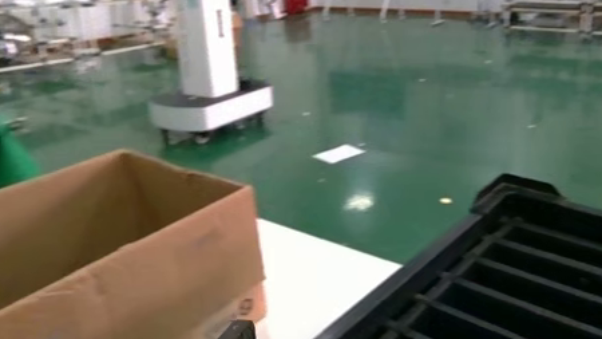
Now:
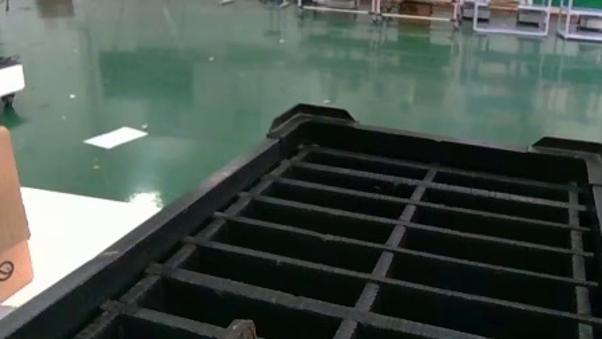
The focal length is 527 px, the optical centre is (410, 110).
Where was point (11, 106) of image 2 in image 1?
[262, 121]
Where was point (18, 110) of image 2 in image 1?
[266, 124]
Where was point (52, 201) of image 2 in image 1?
[284, 237]
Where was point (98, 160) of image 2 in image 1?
[323, 173]
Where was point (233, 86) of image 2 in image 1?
[440, 107]
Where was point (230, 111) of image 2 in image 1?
[437, 133]
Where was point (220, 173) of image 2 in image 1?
[423, 252]
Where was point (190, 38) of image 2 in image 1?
[404, 59]
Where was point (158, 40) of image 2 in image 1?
[377, 62]
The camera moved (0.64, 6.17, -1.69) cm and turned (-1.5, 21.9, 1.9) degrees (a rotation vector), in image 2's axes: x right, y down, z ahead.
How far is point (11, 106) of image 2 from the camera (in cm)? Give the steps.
Match in image 1: (262, 121)
Lens distortion: too large to triangulate
Depth by eye ≈ 301.0 cm
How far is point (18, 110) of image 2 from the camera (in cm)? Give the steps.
Match in image 1: (266, 124)
Lens distortion: too large to triangulate
Depth by eye ≈ 297.5 cm
